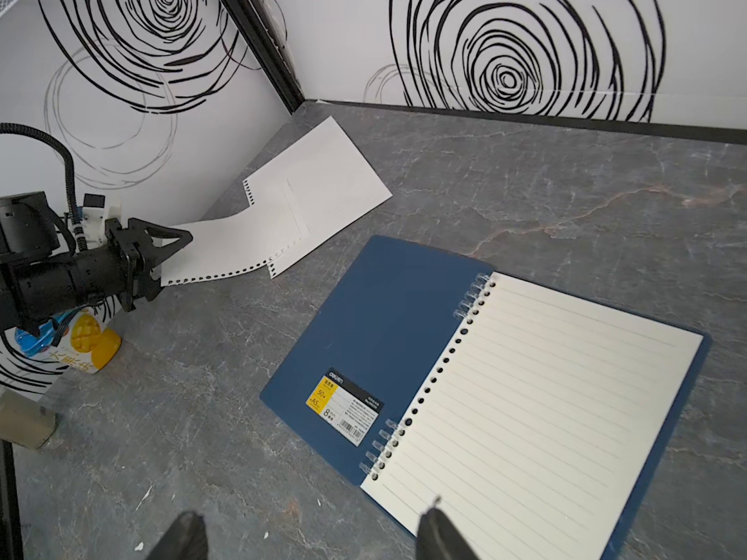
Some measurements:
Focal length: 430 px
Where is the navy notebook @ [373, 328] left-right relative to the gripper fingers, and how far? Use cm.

Right by 5.8 cm

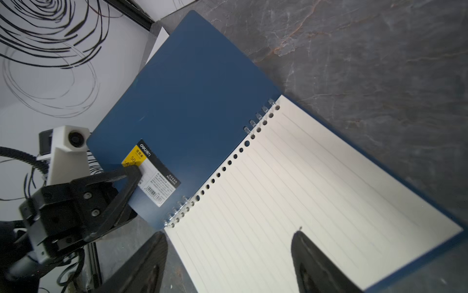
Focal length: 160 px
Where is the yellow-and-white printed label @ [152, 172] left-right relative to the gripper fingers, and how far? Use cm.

Left by 9.3 cm

